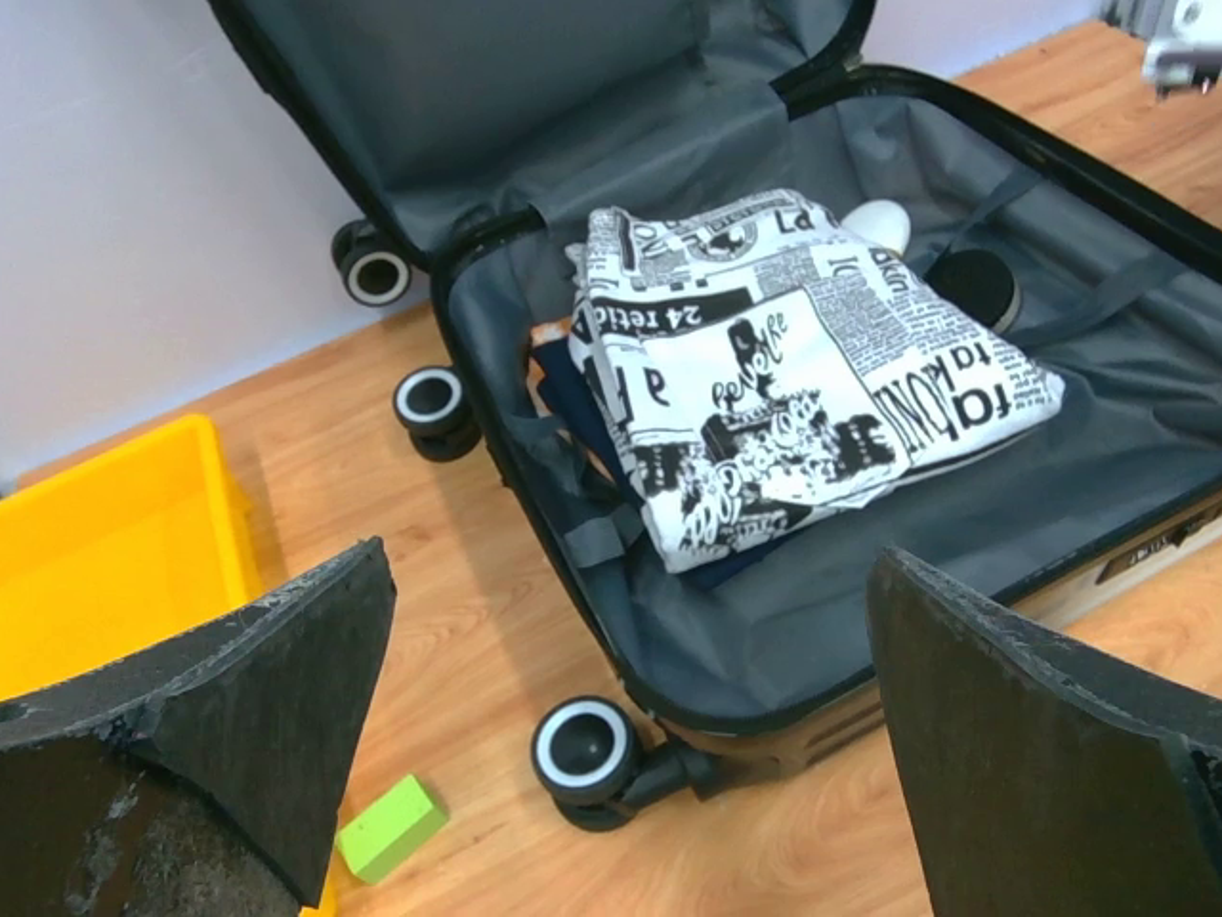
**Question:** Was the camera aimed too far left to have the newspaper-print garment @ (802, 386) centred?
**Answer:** Yes

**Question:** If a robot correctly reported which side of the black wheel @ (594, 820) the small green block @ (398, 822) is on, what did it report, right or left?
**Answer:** Left

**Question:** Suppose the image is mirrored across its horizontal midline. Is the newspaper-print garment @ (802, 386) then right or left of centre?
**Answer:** Right

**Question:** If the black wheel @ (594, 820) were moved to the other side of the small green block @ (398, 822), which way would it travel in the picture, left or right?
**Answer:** Left

